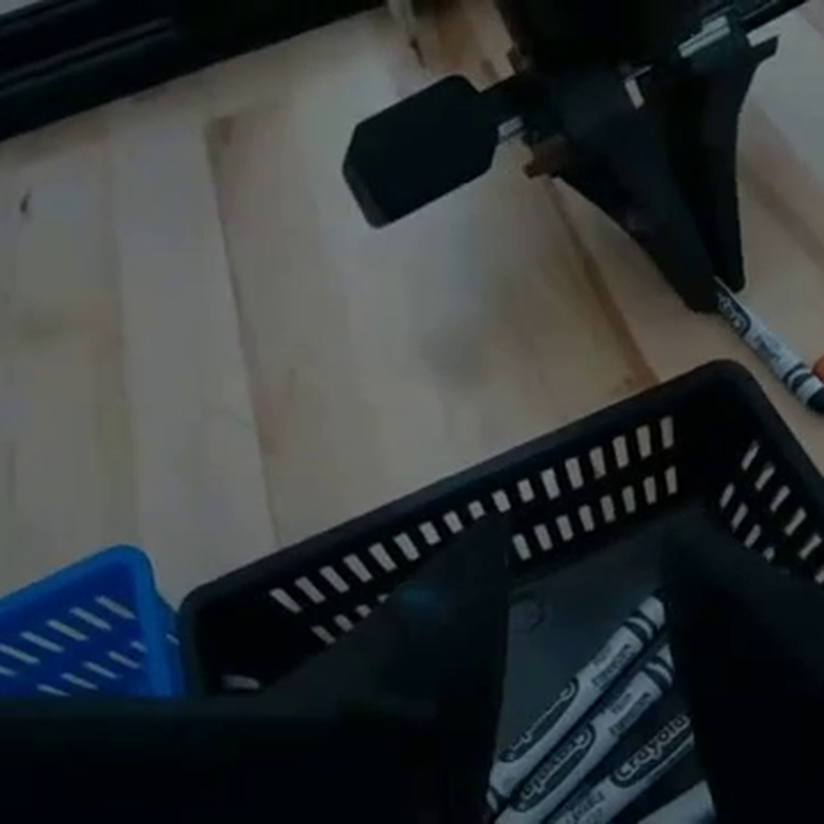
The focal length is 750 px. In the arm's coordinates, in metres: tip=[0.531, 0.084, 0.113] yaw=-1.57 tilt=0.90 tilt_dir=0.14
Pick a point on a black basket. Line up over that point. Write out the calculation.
Black basket: at (534, 539)
Spot straight below the gripper: (624, 683)
Error right in the picture ≈ -0.023 m
Error up in the picture ≈ 0.038 m
Picture right, in the arm's axes = (cos(yaw), sin(yaw)) = (cos(-1.57), sin(-1.57)) = (0.001, -1.000)
Picture up, in the arm's axes = (-sin(yaw), cos(yaw)) = (1.000, 0.001)
Move = error right × picture right + error up × picture up = -0.023 × (0.001, -1.000) + 0.038 × (1.000, 0.001) = (0.038, 0.023) m
New position = tip + move = (0.531, 0.084) + (0.038, 0.023) = (0.569, 0.107) m
Length of the move = √(0.038² + 0.023²) = 0.044 m
Lined up before moving (within 0.02 m)? 0.044 ≥ 0.02, so no
